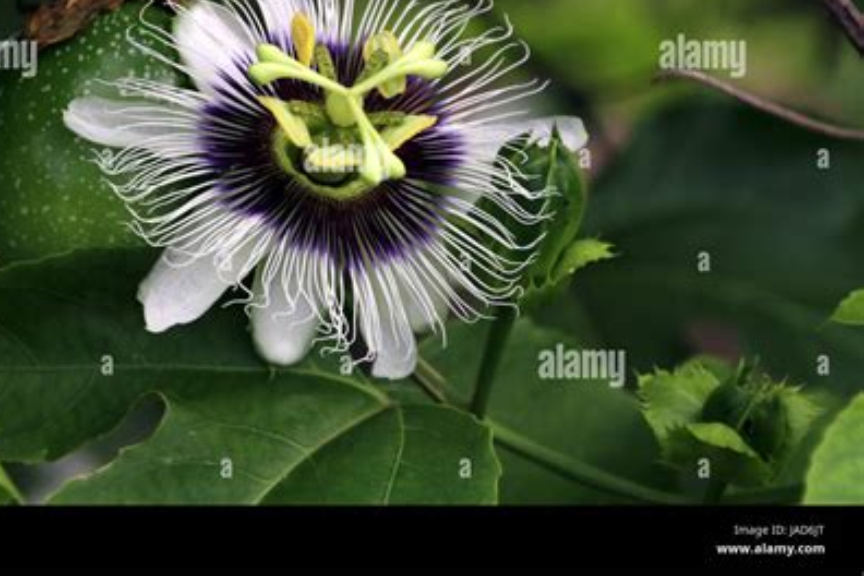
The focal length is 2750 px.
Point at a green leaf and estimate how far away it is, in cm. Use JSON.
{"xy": [206, 385], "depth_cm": 37.3}
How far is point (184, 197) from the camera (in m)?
0.37
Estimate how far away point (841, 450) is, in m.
0.35
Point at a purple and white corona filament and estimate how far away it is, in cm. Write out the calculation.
Pixel: (328, 160)
Edge pixels: (66, 121), (577, 147)
Apparent size = √((577 - 66)² + (147 - 121)²) = 512 px
Physical size ≈ 7.0 cm
Depth = focal length · physical size / apparent size = 2750 · 7.0 / 512 = 37.6 cm
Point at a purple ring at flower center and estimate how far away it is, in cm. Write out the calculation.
Pixel: (315, 210)
Edge pixels: (201, 149), (444, 197)
Apparent size = √((444 - 201)² + (197 - 149)²) = 248 px
Physical size ≈ 3.4 cm
Depth = focal length · physical size / apparent size = 2750 · 3.4 / 248 = 37.7 cm
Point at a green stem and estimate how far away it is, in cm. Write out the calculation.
Pixel: (546, 452)
Edge pixels: (413, 378), (690, 502)
Apparent size = √((690 - 413)² + (502 - 378)²) = 303 px
Physical size ≈ 4.3 cm
Depth = focal length · physical size / apparent size = 2750 · 4.3 / 303 = 39.0 cm
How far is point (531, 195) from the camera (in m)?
0.35
